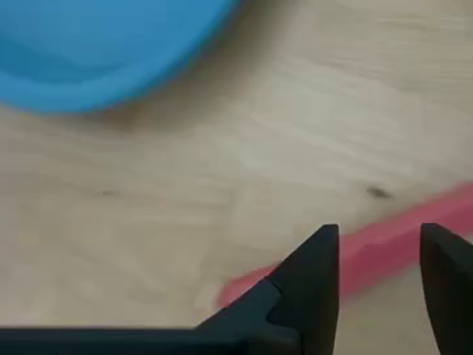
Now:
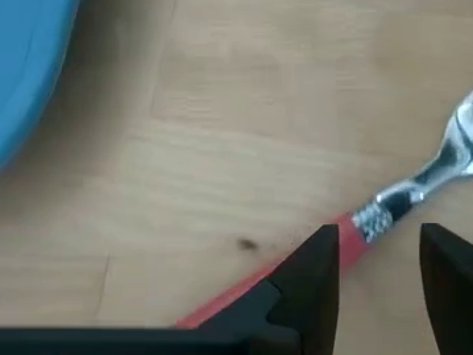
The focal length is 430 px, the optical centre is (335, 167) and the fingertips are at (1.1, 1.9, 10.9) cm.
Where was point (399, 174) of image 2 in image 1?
out of view
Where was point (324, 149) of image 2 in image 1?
[469, 116]
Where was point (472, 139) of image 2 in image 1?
out of view
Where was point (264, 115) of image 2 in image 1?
[412, 74]
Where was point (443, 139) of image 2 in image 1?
out of view
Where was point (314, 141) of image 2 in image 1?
[459, 107]
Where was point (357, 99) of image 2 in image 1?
out of view
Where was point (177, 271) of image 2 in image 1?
[303, 205]
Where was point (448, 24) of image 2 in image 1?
out of view
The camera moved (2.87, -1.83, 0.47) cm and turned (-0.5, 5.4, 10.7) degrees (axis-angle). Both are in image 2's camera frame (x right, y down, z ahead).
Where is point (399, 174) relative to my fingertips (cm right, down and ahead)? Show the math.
Same point in image 1: out of view, so can't triangulate
Depth by eye ≈ 13.1 cm
Right of the camera = (x − centre x) × depth / focal length = (399 − 335) × 13.1 / 430 = 1.9 cm
Down from the camera = (y − centre y) × depth / focal length = (174 − 167) × 13.1 / 430 = 0.2 cm
Offset = (right, down, depth) − fingertips = (1.9, 0.2, 13.1) − (1.1, 1.9, 10.9) = (0.8, -1.7, 2.2) cm
Is that point where the fingertips would close? no
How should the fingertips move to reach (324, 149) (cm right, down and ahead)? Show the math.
Same point in image 1: (469, 116)
Lens distortion: small
Without the rotation = (469, 116) rotated by (0.5, -5.4, -10.7) degrees = (414, 94)
Parallax in x = 414 − 324 = 90 px
Pixels from centre = 414 − 335 = 79 px
Depth = (focal length × move right − pixels from centre × move ahead) / parallax = (430 × 2.87 − 79 × 0.47) / 90 = (1234.1 − 37.13) / 90 = 1196.97 / 90 = 13.3 cm
Right of the camera = (x − centre x) × depth / focal length = (324 − 335) × 13.3 / 430 = -0.3 cm
Down from the camera = (y − centre y) × depth / focal length = (149 − 167) × 13.3 / 430 = -0.6 cm
Offset = (right, down, depth) − fingertips = (-0.3, -0.6, 13.3) − (1.1, 1.9, 10.9) = (-1.4, -2.5, 2.4) cm
Is that point where the fingertips would close? no
